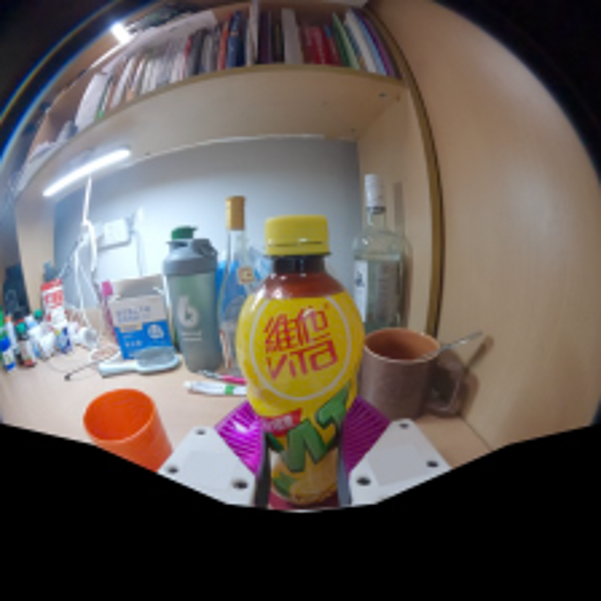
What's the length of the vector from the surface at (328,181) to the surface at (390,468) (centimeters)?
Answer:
65.1 cm
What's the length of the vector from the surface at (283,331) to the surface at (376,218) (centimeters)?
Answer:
30.7 cm
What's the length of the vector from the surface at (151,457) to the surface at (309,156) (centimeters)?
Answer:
69.1 cm
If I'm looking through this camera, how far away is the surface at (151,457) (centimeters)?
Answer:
11.4 cm
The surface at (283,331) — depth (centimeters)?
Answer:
8.3 cm
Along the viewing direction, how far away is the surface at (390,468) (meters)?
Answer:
0.062 m
